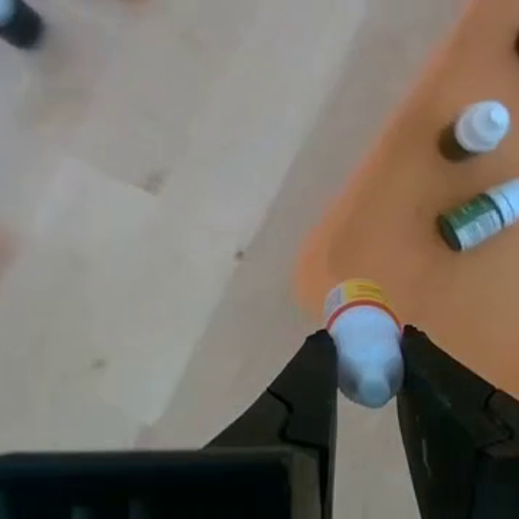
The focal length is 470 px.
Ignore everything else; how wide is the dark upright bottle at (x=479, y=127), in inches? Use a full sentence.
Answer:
In reality, the dark upright bottle at (x=479, y=127) is 0.8 inches wide.
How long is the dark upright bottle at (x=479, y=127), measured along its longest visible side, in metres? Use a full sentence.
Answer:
The real-world length of the dark upright bottle at (x=479, y=127) comes to approximately 0.034 metres.
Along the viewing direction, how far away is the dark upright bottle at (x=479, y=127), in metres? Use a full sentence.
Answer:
From where the picture was taken, the dark upright bottle at (x=479, y=127) is about 0.198 metres away.
